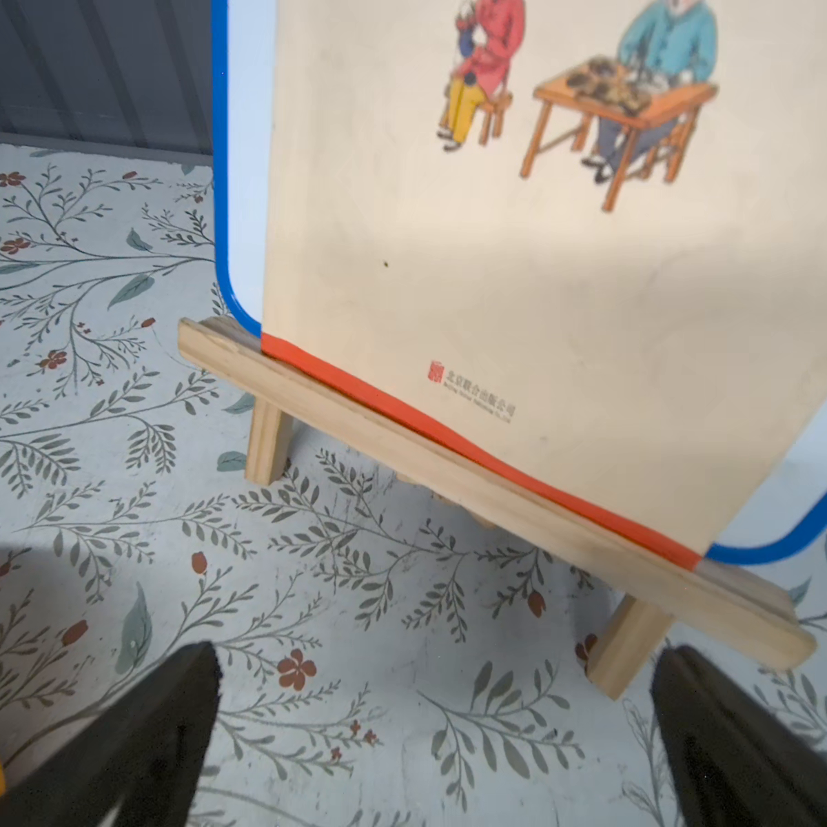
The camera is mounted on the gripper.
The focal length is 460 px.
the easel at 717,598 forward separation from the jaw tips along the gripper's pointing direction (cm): 3
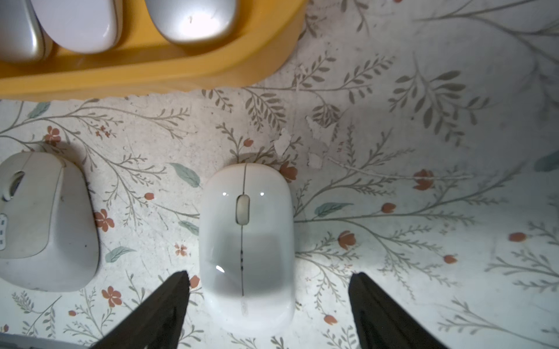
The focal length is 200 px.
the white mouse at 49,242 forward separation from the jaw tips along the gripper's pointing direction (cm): 3
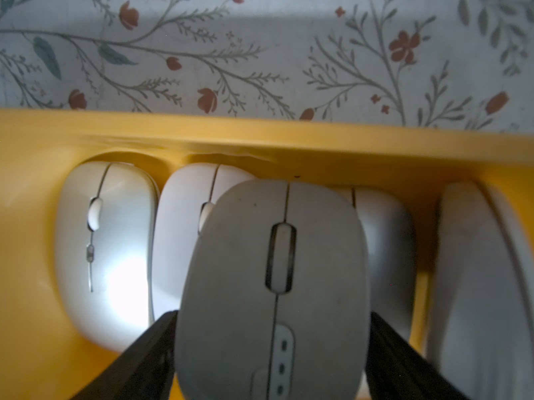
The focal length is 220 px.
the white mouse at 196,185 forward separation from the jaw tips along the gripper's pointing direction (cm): 3
